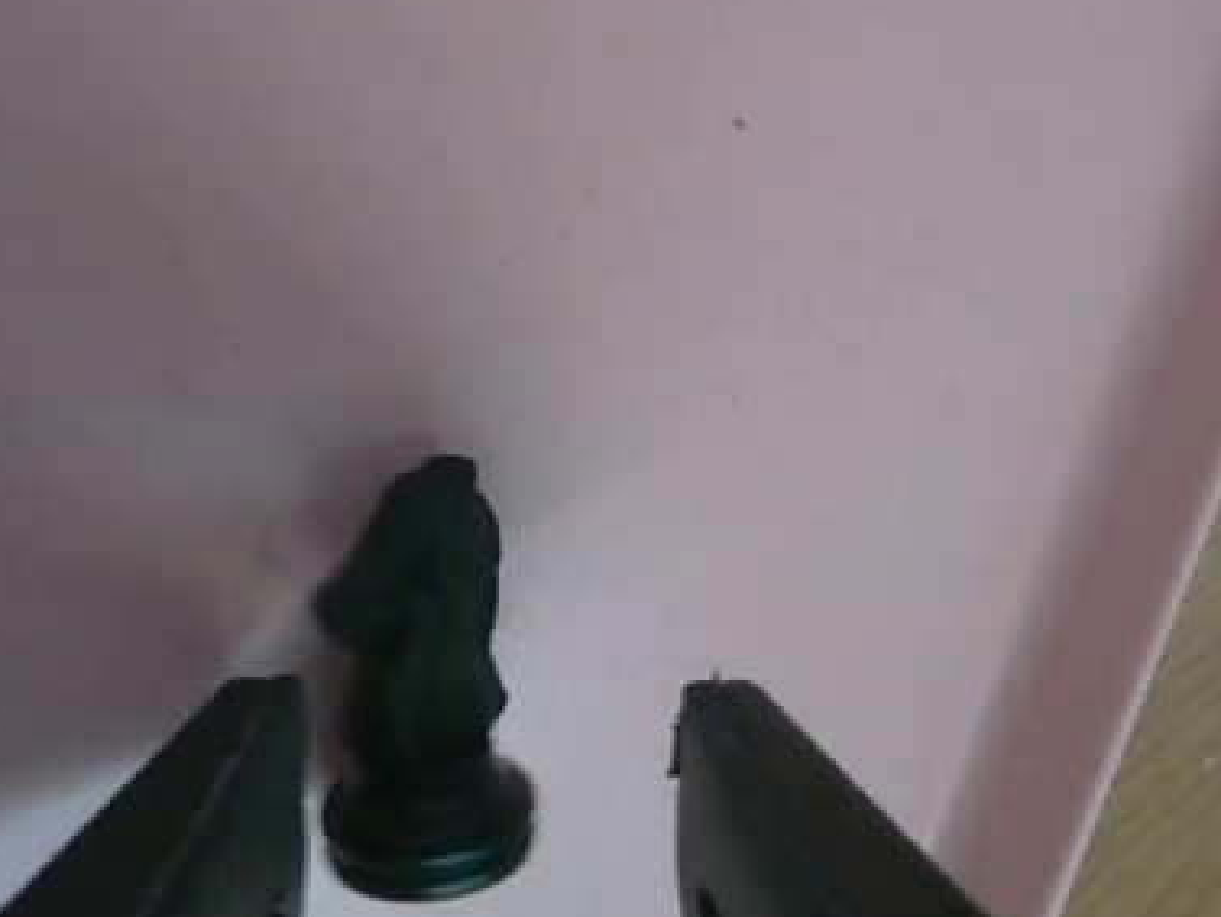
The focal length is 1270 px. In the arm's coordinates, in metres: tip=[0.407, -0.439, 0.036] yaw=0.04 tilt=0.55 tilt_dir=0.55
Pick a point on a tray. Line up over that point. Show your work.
Tray: at (150, 24)
Spot straight below the gripper: (461, 720)
Offset right in the image ≈ -0.019 m
Offset up in the image ≈ 0.054 m
Image right, in the arm's axes = (cos(yaw), sin(yaw)) = (cos(0.04), sin(0.04)) = (0.999, 0.040)
Image up, in the arm's axes = (-sin(yaw), cos(yaw)) = (-0.040, 0.999)
Move = offset right × image right + offset up × image up = -0.019 × (0.999, 0.040) + 0.054 × (-0.040, 0.999) = (-0.021, 0.053) m
New position = tip + move = (0.407, -0.439) + (-0.021, 0.053) = (0.386, -0.386) m
Length of the move = √((-0.021)² + 0.053²) = 0.057 m
Lined up before moving (within 0.02 m)? 0.057 ≥ 0.02, so no
